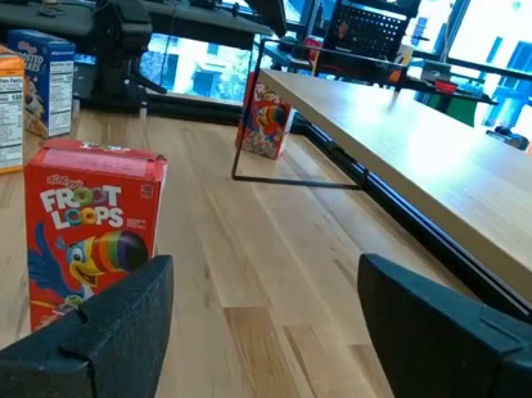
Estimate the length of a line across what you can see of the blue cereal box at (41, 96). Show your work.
True span ≈ 12.8 cm
Opposite edges: (41, 32), (41, 135)
Span in the image = 135 - 32 = 103 px
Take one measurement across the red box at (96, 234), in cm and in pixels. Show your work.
True span ≈ 7.2 cm
Opposite edges: (27, 234), (154, 234)
Span in the image = 154 - 27 = 127 px
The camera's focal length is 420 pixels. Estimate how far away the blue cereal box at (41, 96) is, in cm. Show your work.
Depth = focal length · true span / span in the image = 420 · 12.8 / 103 = 52.2 cm
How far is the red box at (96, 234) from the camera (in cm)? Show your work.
Depth = focal length · true span / span in the image = 420 · 7.2 / 127 = 23.8 cm
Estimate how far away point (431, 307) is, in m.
0.07
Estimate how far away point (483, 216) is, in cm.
21.8
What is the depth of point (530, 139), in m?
4.26
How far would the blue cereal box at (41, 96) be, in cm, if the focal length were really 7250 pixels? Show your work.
Depth = focal length · true span / span in the image = 7250 · 12.8 / 103 = 901.0 cm
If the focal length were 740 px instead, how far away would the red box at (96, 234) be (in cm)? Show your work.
Depth = focal length · true span / span in the image = 740 · 7.2 / 127 = 42.0 cm
